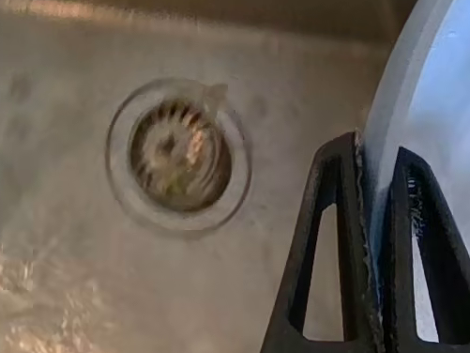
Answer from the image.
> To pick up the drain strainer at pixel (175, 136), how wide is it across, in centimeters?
11 centimetres
